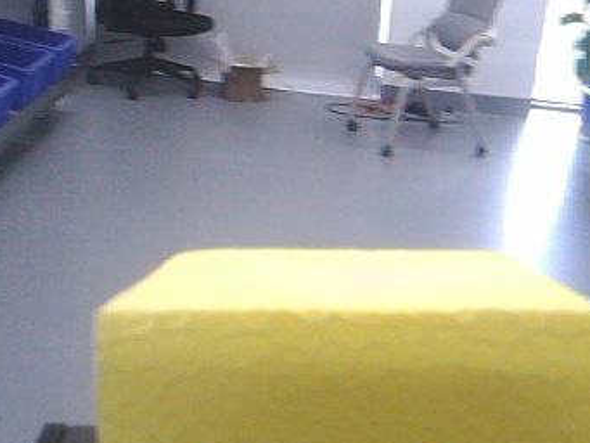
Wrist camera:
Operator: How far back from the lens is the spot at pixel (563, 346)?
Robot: 8.1 centimetres
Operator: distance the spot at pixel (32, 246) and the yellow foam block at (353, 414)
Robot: 278.6 centimetres
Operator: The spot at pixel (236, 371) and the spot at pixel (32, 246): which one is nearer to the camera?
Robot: the spot at pixel (236, 371)
